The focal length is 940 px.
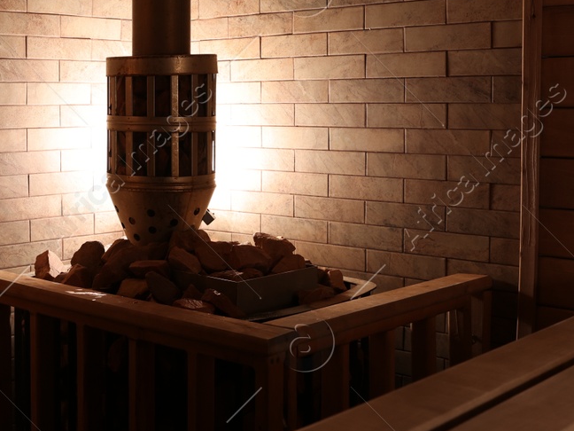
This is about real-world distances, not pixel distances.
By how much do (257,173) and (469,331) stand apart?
1094 millimetres

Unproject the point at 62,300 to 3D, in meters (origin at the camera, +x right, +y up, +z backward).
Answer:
(-0.71, -0.27, -2.95)

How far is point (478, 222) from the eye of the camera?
337 centimetres

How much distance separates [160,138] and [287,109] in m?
0.80

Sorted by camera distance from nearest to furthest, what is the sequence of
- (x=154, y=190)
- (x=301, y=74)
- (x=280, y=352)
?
(x=280, y=352), (x=154, y=190), (x=301, y=74)

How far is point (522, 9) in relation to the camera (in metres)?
3.18

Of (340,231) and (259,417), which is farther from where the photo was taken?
(340,231)

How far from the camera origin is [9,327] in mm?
3187

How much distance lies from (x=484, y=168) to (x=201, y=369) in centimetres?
124

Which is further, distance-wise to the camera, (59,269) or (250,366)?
(59,269)

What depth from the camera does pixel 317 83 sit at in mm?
3730

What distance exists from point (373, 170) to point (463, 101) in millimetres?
435

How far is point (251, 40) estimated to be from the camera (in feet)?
12.8

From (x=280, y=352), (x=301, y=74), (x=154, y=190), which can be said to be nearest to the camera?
(x=280, y=352)

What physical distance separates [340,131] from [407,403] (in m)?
2.26

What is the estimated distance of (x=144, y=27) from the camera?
10.6 ft

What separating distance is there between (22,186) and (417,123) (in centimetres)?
147

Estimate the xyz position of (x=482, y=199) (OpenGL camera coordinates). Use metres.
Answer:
(0.65, 0.06, -3.35)

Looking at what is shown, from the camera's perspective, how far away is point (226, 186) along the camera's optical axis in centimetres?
409

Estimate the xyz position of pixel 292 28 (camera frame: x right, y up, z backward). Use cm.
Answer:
(2, 74, -378)

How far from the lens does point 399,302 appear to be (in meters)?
2.97

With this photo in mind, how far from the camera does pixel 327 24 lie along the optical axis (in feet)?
12.1

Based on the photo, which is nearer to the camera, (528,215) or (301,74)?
(528,215)
